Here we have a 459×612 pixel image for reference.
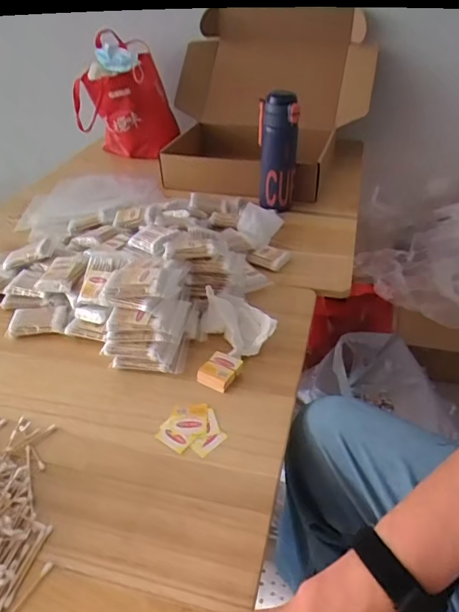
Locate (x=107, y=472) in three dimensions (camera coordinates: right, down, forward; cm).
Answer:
(-12.8, 17.5, 49.8)

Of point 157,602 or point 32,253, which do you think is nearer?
point 157,602

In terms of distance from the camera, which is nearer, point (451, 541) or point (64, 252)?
point (451, 541)

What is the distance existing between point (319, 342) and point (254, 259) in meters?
0.487

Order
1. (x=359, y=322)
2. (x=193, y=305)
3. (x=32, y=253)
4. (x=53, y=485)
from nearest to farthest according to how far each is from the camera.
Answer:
(x=53, y=485), (x=193, y=305), (x=32, y=253), (x=359, y=322)

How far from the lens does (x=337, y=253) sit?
81.8 cm

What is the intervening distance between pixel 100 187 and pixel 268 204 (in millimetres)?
412

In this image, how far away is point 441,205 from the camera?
3.535 ft

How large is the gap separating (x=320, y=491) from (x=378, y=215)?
773 mm

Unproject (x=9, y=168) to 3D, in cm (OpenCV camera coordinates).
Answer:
(-81.2, -50.8, 174.9)

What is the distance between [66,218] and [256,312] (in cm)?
49.0

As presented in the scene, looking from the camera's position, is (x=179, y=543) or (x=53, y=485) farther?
(x=53, y=485)

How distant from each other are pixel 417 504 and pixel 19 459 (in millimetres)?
398

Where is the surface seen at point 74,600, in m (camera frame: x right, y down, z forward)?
(-0.130, 0.246, 0.397)

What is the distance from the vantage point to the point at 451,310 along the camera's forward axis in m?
1.004

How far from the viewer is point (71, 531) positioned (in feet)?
1.463

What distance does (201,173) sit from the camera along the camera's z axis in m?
1.008

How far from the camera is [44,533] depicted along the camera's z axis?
44.2cm

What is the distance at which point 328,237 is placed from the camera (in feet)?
2.816

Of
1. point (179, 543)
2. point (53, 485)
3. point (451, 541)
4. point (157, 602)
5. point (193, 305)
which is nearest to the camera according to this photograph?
point (451, 541)

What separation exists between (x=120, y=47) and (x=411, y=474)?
120.8 centimetres

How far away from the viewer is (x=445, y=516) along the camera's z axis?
32.0cm

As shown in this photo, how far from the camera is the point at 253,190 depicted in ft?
3.353
